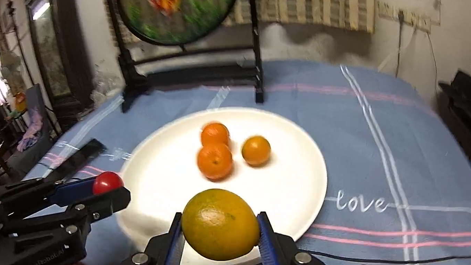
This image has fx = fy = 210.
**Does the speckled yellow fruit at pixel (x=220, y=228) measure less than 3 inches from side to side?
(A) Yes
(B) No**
A

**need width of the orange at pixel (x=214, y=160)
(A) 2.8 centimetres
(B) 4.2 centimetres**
B

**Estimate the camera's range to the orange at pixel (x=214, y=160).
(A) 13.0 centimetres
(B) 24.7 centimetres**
B

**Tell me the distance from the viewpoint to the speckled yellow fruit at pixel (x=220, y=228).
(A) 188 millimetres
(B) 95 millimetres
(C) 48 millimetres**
B

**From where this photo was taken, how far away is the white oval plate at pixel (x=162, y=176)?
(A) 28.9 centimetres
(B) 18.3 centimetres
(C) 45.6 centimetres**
A

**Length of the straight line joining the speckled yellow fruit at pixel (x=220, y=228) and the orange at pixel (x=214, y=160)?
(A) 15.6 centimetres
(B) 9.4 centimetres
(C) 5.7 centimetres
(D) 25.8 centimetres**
A

